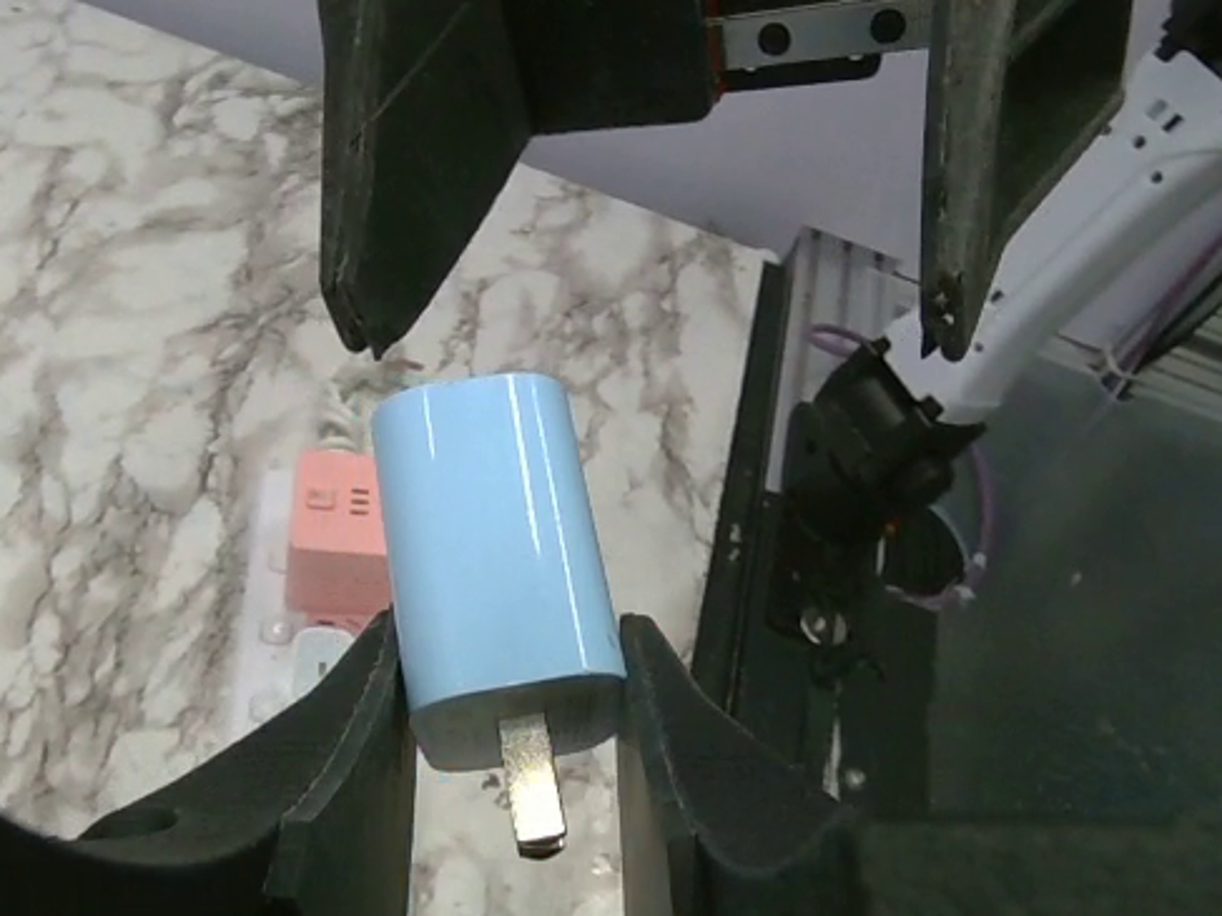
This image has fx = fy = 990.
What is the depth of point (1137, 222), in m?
0.455
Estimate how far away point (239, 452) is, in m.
0.589
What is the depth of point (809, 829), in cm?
7.3
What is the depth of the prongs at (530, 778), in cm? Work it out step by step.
Real size ≈ 1.7 cm
Endpoints: (520, 719), (545, 858)
Size in pixels = √((545 - 520)² + (858 - 719)²) = 141 px
Depth = focal length · real size / size in pixels = 990 · 1.7 / 141 = 11.9 cm
